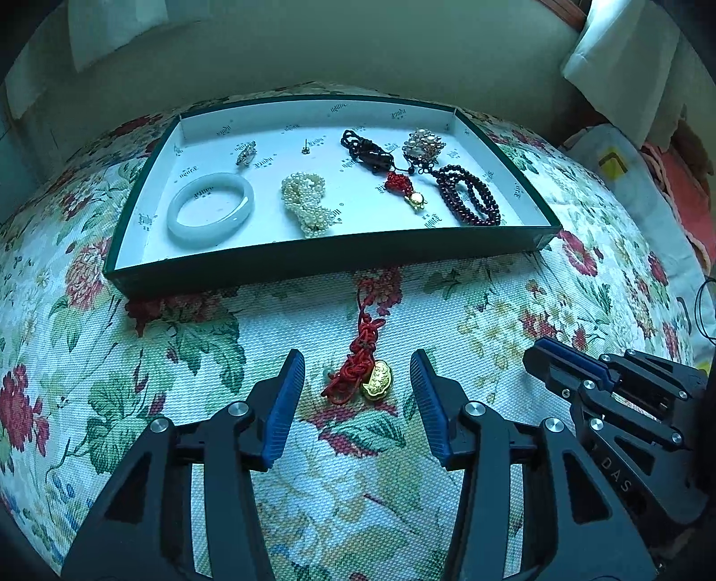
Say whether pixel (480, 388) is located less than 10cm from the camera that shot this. no
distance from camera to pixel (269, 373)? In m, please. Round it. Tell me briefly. In this image, the depth of pixel (269, 373) is roughly 0.13m.
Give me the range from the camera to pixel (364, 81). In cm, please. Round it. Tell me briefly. The camera sees pixel (364, 81) at a depth of 42cm.
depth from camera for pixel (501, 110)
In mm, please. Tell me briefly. Pixel (501, 110) lies at roughly 509mm from the camera.
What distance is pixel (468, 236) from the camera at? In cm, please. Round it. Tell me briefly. Relative to the camera, pixel (468, 236) sits at a depth of 16cm.
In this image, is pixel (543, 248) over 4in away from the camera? yes
